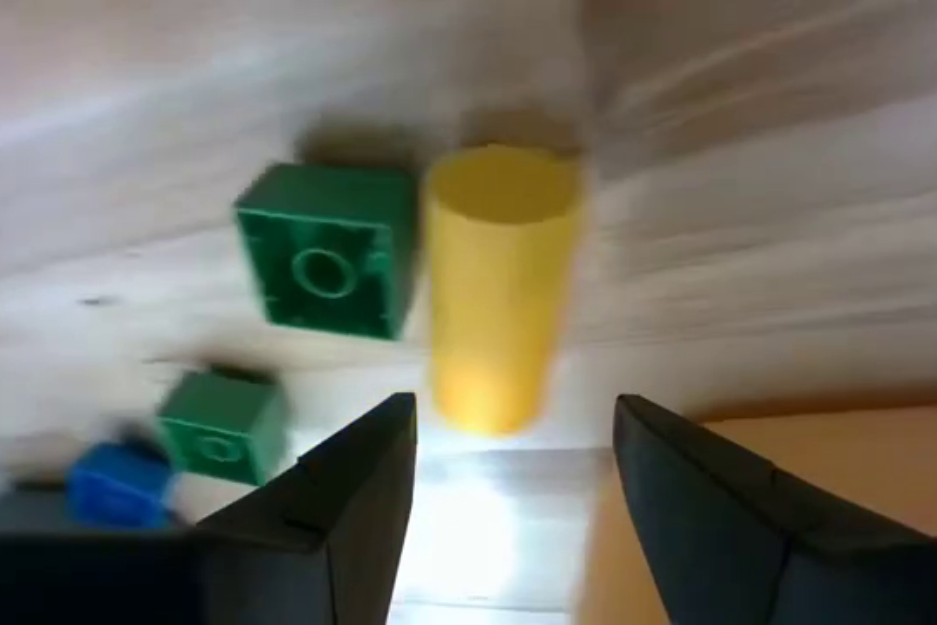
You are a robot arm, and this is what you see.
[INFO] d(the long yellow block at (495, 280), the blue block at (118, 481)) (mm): 188
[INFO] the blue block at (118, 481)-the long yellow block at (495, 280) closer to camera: long yellow block
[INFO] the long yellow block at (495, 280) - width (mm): 28
